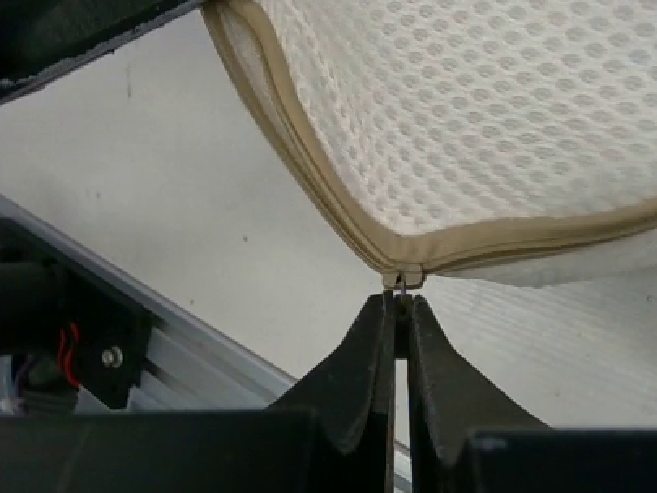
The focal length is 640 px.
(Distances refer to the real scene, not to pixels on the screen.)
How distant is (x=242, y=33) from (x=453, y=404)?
0.12m

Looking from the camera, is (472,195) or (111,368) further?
(111,368)

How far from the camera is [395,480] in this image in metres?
0.11

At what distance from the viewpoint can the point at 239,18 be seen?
163 millimetres

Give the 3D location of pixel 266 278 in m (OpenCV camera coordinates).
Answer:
(-0.034, 0.017, 0.366)

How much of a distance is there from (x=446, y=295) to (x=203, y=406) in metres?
0.18

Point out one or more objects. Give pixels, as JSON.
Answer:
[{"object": "tan band", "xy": [588, 235]}]

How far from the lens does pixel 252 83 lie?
16.1 centimetres

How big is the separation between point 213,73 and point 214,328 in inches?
6.02

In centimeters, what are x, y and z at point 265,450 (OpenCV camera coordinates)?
(-0.3, 1.1, 3.4)

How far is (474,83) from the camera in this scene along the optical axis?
13.3 centimetres

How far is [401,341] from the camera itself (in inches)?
4.72

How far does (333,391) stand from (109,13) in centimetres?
11.5

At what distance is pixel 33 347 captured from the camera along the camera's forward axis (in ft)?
1.47

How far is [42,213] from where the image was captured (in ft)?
1.68

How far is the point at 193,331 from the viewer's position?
403mm

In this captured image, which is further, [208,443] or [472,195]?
[472,195]

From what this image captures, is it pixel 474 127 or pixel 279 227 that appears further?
pixel 279 227
